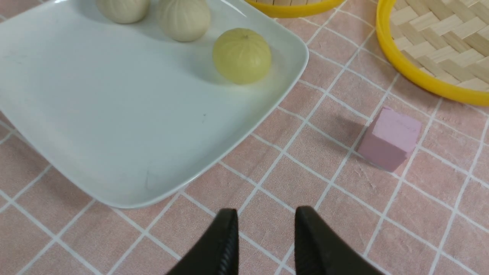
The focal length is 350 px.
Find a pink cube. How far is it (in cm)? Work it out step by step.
Pixel: (389, 141)
Edge pixels: (377, 165), (403, 114)
Span in pixels = sqrt((403 - 377)**2 + (165 - 114)**2) = 57 px
Actual span ~ 4.7 cm
Distance from the camera = focal length * actual span / span in pixels = 350 * 4.7 / 57 = 28.9 cm
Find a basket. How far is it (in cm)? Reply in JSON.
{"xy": [432, 31], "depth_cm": 37.7}
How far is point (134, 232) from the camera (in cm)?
25.7
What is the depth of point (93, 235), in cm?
25.3
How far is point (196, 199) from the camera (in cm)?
27.3
